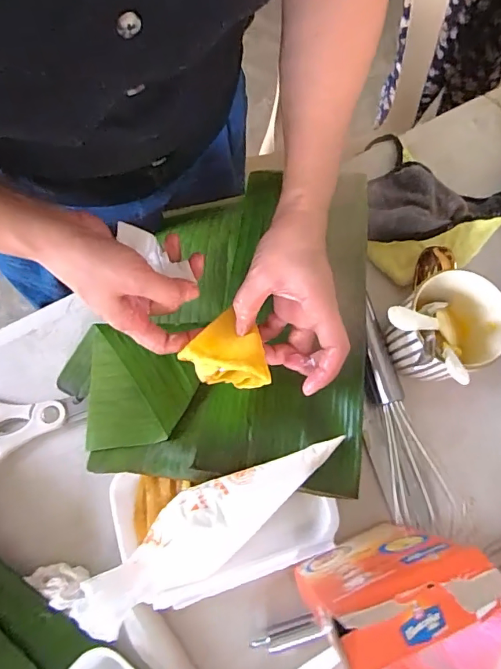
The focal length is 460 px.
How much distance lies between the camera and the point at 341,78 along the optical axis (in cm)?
34.3

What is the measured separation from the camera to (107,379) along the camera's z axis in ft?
1.404

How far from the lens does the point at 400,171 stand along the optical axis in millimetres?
486

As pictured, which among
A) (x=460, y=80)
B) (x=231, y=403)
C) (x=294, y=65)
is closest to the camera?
(x=294, y=65)

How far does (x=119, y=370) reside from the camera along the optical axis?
16.93 inches

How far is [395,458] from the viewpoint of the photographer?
41.4 cm

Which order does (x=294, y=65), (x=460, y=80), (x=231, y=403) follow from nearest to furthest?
(x=294, y=65)
(x=231, y=403)
(x=460, y=80)

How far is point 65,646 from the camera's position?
356 mm

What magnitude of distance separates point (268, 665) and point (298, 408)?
208mm

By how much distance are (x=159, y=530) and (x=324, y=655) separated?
0.170m

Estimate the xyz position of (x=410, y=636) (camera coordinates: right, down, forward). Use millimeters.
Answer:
(88, 166, 253)

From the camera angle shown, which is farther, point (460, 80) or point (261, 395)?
point (460, 80)

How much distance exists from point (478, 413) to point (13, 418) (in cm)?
43.9

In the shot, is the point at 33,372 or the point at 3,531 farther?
the point at 33,372

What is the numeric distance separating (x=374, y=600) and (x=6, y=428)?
12.96 inches

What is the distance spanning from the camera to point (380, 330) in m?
0.438

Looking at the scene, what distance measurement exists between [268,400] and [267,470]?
0.062 m

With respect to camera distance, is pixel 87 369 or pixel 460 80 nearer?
pixel 87 369

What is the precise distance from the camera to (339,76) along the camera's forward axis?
342 millimetres

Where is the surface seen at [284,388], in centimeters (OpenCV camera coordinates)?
(3.1, 4.9, 41.9)

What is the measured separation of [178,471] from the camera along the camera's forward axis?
1.267 feet

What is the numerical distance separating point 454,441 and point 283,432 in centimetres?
17.5

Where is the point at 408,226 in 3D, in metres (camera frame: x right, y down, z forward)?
(0.159, -0.108, 0.461)
